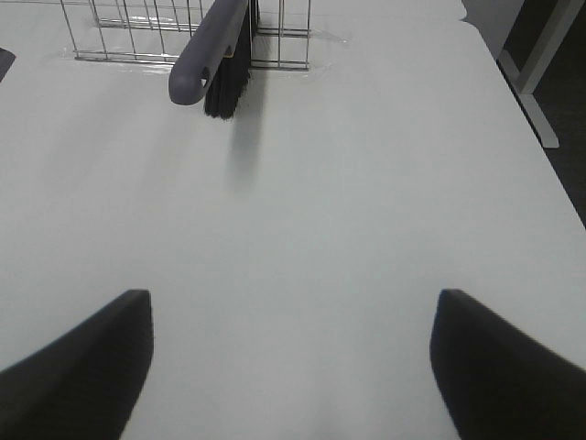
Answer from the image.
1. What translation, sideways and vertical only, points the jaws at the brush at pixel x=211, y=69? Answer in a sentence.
You point straight at the brush at pixel x=211, y=69 after moving 2.6 in left and 1.5 in up.
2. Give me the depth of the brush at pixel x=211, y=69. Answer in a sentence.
Seen from the camera, the brush at pixel x=211, y=69 lies at a depth of 15.9 in.
